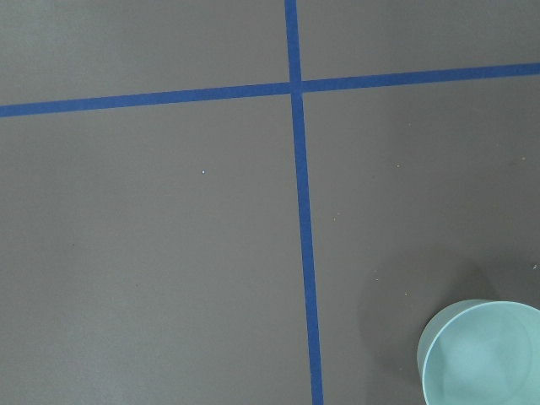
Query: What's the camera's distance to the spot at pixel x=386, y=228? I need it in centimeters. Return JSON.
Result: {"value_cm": 34.4}
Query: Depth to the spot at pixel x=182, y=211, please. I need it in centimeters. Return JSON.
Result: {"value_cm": 34.8}
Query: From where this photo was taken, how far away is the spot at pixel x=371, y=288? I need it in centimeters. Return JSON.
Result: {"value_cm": 34.7}
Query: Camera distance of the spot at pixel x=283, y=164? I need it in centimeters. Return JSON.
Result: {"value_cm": 34.4}
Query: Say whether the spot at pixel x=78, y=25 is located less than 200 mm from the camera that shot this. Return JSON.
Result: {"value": false}
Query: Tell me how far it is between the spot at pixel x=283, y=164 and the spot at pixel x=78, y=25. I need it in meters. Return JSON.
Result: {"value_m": 0.217}
